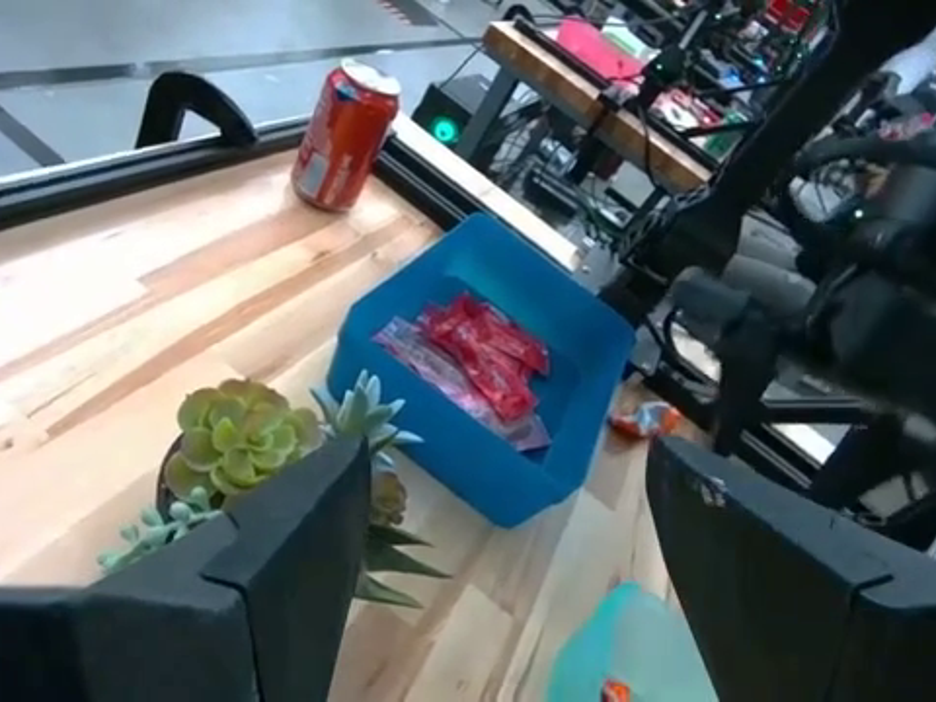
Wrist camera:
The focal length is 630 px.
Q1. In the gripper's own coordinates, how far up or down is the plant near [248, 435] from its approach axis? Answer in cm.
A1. down 7.6 cm

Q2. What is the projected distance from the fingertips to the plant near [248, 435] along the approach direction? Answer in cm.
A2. 15.9 cm

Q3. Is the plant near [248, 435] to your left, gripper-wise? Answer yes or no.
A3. yes

